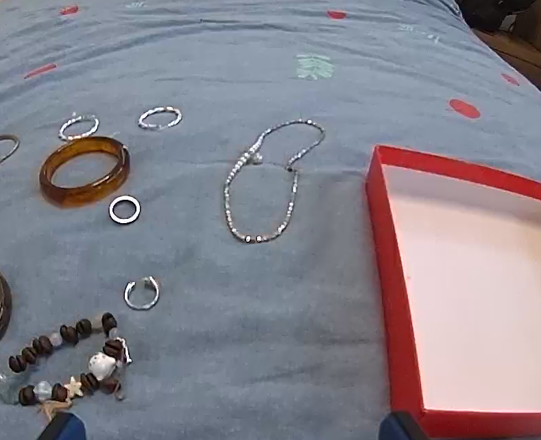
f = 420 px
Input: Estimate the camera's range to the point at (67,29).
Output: 617 millimetres.
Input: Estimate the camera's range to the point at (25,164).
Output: 323 millimetres.
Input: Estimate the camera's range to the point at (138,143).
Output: 345 millimetres.
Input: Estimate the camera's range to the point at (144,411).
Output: 184 millimetres.
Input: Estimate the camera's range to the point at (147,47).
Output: 538 millimetres.
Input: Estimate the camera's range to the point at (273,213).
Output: 288 millimetres.
